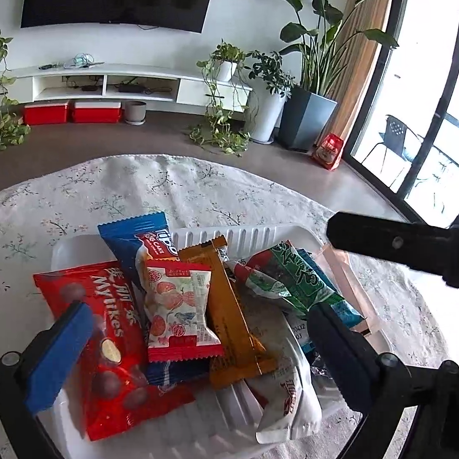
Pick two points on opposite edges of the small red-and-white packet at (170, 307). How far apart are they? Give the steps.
Physical size ≈ 3.8 cm
Edges: (145, 309), (206, 305)
Size in pixels = √((206 - 145)² + (309 - 305)²) = 61 px
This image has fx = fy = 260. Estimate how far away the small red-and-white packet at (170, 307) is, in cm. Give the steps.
Distance from the camera = focal length · physical size / size in pixels = 260 · 3.8 / 61 = 16.2 cm
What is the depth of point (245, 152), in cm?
175.1
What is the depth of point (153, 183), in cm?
34.3
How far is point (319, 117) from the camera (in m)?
1.85
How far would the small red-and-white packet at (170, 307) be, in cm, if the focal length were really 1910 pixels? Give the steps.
Distance from the camera = focal length · physical size / size in pixels = 1910 · 3.8 / 61 = 119.0 cm
